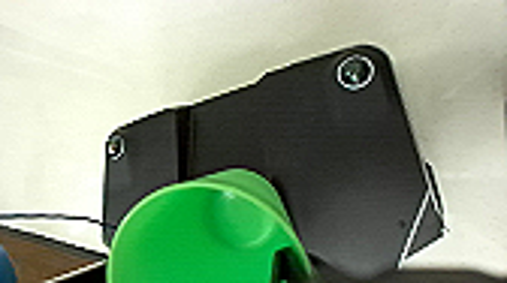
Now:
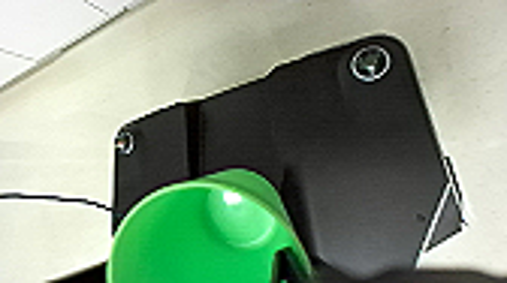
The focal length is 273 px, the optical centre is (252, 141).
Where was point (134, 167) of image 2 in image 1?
[124, 173]
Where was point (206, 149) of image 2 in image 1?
[197, 153]
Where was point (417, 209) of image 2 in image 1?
[399, 215]
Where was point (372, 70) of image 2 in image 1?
[356, 79]
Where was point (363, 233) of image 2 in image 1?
[348, 237]
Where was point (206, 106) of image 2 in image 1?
[196, 112]
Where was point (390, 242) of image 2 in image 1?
[373, 246]
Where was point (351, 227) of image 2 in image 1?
[336, 231]
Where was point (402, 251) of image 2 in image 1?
[385, 254]
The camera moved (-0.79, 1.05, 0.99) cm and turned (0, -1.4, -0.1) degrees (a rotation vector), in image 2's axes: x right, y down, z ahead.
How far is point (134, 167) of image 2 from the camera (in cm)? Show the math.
Same point in image 1: (124, 173)
Lens distortion: small
Without the rotation = (124, 173) rotated by (0, 1.4, 0.1) degrees = (132, 172)
Parallax in y = 172 − 167 = 5 px, too small to triangulate
Estimated depth ≈ 61.4 cm
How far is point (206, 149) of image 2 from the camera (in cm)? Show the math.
Same point in image 1: (197, 153)
Lens distortion: small
Without the rotation = (197, 153) rotated by (0, 1.4, 0.1) degrees = (204, 153)
Parallax in y = 153 − 149 = 4 px, too small to triangulate
Estimated depth ≈ 57.9 cm
